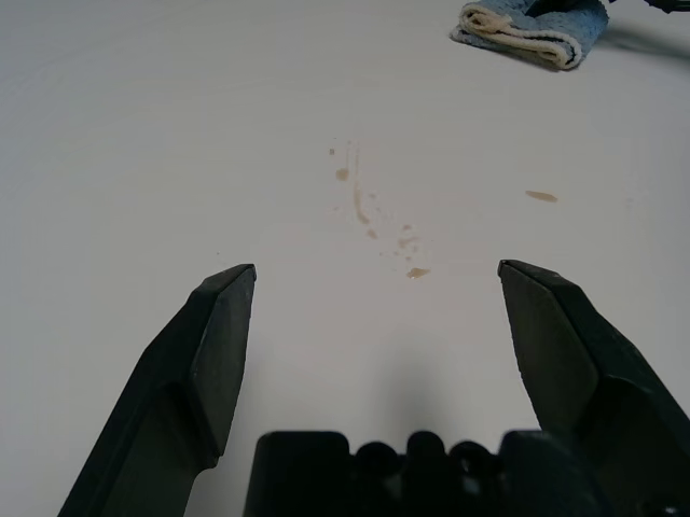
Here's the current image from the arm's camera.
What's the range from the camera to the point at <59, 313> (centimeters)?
Depth: 23 cm.

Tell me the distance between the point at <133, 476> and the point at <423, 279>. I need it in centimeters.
About 20 cm apart.

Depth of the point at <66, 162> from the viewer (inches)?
Close to 12 in.

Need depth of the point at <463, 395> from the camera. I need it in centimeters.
Estimated at 21 cm.

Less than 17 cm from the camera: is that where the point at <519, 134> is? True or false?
False

